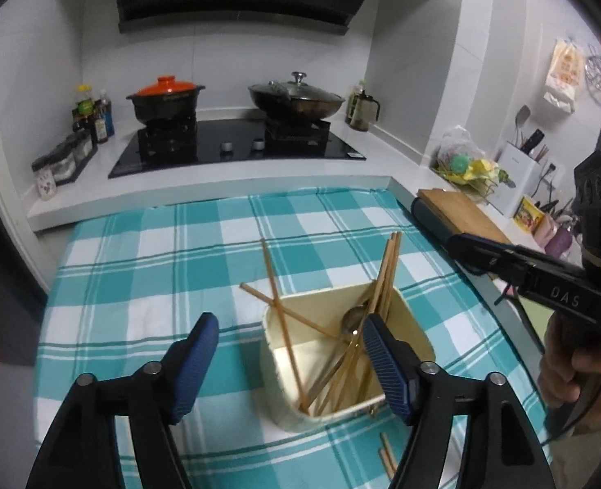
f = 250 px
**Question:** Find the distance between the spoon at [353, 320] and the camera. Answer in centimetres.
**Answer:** 29.3 cm.

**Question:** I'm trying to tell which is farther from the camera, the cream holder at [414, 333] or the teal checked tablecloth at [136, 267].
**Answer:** The teal checked tablecloth.

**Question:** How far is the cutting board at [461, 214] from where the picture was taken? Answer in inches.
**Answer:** 21.9 in.

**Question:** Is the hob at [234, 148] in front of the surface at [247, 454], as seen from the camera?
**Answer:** No.

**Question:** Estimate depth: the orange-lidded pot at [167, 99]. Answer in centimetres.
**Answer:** 53.8 cm.

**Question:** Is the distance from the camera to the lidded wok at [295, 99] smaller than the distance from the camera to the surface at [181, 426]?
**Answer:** No.

